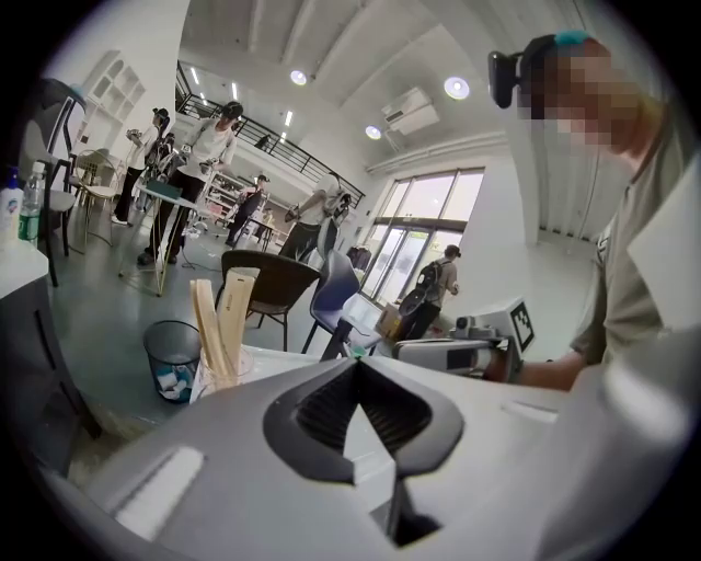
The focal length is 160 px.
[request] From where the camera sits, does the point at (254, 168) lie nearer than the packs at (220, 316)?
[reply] No
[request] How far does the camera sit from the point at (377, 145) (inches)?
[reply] 189.9 in
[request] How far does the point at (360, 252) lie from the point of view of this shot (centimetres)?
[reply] 488.6 cm
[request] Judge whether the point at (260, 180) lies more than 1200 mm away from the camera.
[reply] Yes
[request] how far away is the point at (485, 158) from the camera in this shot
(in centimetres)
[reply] 259.4 cm
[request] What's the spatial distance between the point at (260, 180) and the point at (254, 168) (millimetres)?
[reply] 2170 mm
